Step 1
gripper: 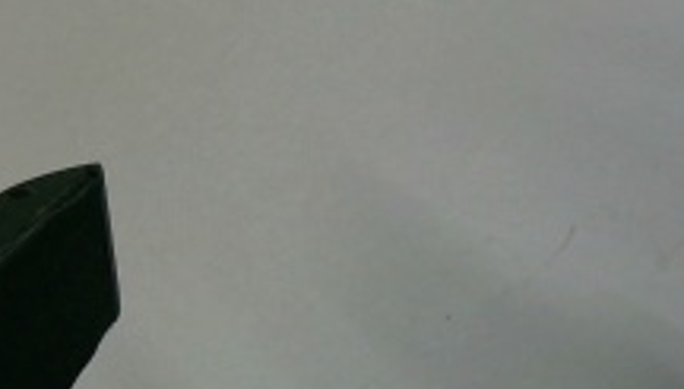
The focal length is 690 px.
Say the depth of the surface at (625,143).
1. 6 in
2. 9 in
1

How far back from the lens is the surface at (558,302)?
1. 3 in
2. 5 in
2

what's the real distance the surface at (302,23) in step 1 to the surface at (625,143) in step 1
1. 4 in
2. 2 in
1

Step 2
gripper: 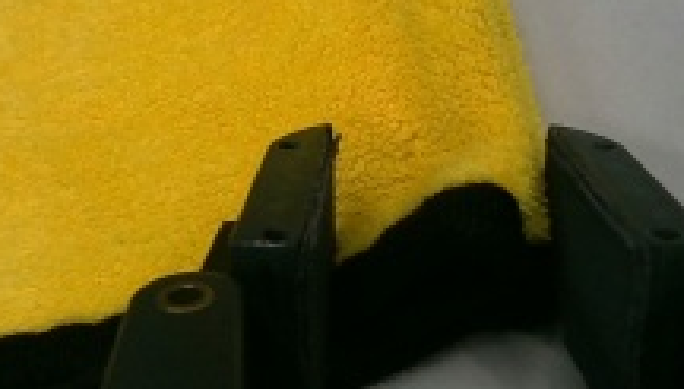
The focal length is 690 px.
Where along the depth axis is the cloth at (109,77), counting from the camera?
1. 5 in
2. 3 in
1

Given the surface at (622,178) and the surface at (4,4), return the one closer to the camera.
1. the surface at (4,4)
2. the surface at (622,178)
2

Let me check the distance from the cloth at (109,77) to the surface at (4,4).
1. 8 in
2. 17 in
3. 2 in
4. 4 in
3

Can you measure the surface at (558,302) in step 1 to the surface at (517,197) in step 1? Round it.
1 in

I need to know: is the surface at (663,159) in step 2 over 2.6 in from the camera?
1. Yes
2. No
1

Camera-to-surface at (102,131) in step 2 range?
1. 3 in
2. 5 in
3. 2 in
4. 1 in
2

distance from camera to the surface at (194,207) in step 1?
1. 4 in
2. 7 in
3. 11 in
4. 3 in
2

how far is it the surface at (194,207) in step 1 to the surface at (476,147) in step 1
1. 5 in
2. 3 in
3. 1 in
2

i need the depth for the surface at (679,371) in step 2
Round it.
3 in

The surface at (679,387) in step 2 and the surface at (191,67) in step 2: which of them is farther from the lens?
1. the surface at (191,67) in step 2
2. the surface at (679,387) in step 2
1

